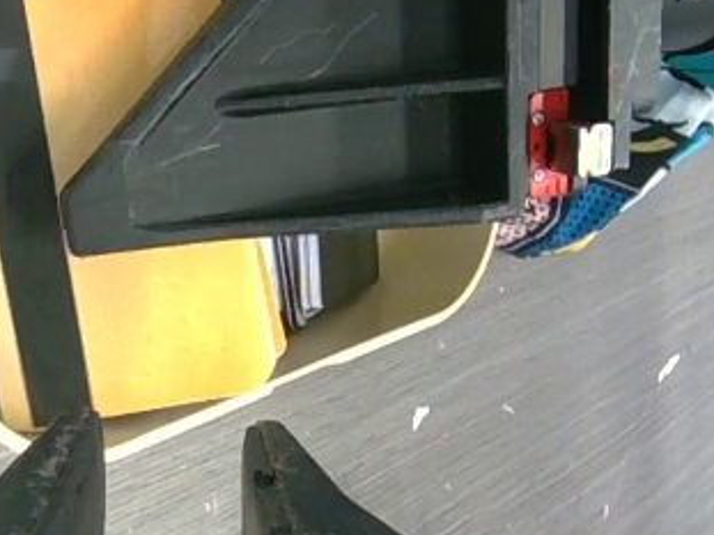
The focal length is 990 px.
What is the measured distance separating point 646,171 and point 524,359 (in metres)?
0.09

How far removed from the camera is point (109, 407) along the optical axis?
19.0 cm

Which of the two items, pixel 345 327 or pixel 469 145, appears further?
pixel 345 327

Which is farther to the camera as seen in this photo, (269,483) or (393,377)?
(393,377)

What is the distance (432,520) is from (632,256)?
0.19 m

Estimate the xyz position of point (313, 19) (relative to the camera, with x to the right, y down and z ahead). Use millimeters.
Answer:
(-8, -42, 172)

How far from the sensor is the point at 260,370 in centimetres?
19.5

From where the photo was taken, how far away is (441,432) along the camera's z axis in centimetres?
37.5

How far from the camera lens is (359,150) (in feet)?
0.59

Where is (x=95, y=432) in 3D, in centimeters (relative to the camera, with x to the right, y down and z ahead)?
(-3.5, 2.2, 13.0)

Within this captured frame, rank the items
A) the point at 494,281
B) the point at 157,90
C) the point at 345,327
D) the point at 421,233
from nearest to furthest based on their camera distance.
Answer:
the point at 157,90, the point at 345,327, the point at 421,233, the point at 494,281

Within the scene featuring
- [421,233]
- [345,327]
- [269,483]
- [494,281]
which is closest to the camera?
[269,483]

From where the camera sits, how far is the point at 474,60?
0.582ft

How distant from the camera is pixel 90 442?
123 mm

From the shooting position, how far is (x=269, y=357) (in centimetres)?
19.5

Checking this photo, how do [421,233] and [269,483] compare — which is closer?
[269,483]

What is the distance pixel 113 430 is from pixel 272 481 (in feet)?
0.34

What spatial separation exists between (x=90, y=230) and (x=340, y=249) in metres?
0.11

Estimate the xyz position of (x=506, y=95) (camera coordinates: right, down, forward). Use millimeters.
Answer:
(24, -29, 173)

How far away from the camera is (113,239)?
171 mm

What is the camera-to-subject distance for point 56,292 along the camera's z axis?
0.18 m

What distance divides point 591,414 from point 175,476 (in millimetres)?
264
